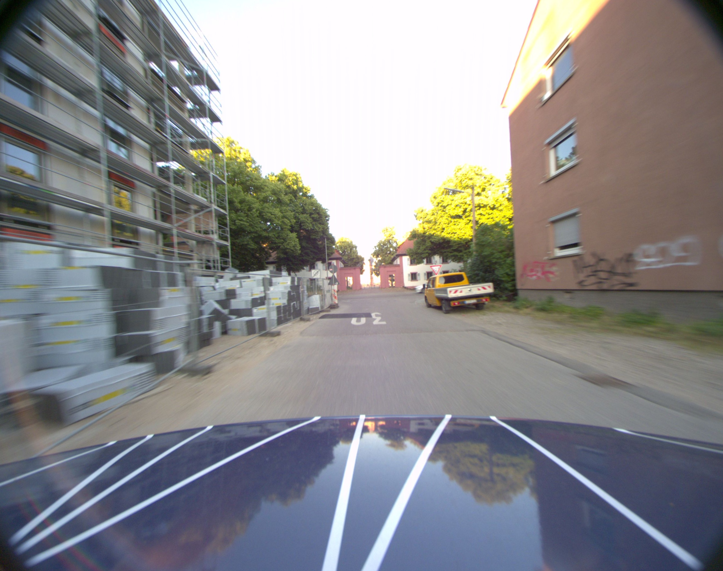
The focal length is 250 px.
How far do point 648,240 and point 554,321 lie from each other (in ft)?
11.0

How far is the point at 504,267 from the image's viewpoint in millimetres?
11789

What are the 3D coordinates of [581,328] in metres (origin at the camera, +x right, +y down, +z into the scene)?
(6.28, 1.17, 7.31)

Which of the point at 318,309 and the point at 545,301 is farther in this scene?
the point at 318,309

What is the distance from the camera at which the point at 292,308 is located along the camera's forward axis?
11.4 metres

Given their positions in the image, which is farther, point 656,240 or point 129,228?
point 129,228

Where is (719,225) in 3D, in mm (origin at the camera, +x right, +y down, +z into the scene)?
(6655, -1168, 4744)

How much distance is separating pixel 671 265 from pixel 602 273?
166cm

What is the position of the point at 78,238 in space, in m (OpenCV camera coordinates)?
(-9.99, -1.75, 8.92)

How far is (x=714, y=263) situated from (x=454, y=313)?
28.0ft

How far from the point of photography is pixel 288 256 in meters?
34.5

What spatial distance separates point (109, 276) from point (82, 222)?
24.6ft

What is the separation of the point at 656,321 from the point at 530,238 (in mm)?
4987

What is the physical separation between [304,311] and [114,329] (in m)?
9.39

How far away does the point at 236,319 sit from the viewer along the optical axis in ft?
33.1

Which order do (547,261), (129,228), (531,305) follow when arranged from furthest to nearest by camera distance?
1. (129,228)
2. (531,305)
3. (547,261)

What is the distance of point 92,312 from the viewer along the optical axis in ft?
13.8

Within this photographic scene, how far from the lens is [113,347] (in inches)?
171

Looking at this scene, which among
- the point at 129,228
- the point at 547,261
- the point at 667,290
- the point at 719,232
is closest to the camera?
the point at 719,232

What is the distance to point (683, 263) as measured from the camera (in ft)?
17.4

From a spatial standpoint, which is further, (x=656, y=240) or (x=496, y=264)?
(x=496, y=264)

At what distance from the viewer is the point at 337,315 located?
45.7ft

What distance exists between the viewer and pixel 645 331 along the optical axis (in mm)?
5955
